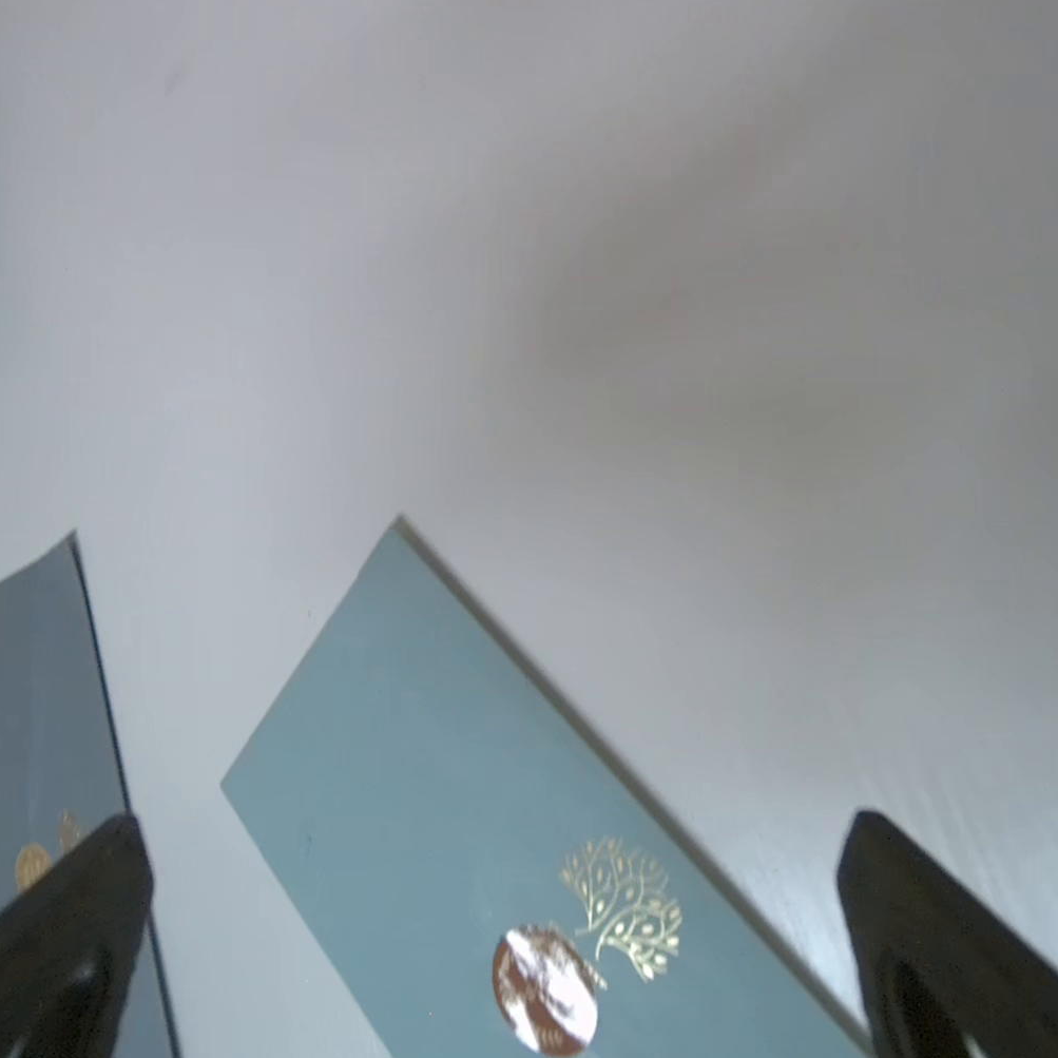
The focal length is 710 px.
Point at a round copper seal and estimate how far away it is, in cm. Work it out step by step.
Position in the image: (542, 978)
Endpoints: (494, 991), (595, 991)
Apparent size = 595 - 494 = 101 px
Real size ≈ 2.8 cm
Depth = focal length · real size / apparent size = 710 · 2.8 / 101 = 19.7 cm
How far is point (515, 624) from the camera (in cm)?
20.0
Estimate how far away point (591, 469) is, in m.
0.19
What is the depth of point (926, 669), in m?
0.16
